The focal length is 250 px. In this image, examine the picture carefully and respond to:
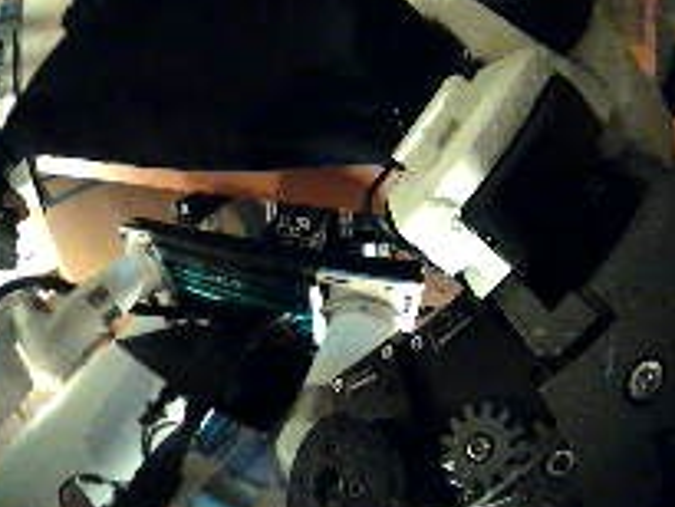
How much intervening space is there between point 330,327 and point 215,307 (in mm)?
284

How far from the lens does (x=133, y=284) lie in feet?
1.28

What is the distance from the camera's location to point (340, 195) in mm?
198

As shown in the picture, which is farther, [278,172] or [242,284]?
[242,284]

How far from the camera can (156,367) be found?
0.36 m

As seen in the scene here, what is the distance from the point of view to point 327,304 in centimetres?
34.2

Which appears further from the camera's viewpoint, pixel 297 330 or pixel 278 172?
pixel 297 330

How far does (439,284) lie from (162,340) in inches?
44.01

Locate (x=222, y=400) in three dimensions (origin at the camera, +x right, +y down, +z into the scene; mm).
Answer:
(-167, 233, 337)

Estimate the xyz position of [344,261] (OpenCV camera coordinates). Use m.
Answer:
(0.009, 0.011, 0.327)

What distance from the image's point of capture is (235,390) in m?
0.37

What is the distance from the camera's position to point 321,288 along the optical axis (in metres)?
0.33

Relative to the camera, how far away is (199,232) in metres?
0.40

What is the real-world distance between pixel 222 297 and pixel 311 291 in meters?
0.20

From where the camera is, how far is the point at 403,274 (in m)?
0.30

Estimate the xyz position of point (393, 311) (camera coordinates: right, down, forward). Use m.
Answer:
(0.071, 0.074, 0.318)

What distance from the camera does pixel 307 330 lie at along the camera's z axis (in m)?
0.41

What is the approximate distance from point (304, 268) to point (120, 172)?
1.003ft

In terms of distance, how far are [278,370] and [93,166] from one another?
0.49 m

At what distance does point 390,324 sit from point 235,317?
30.1 centimetres
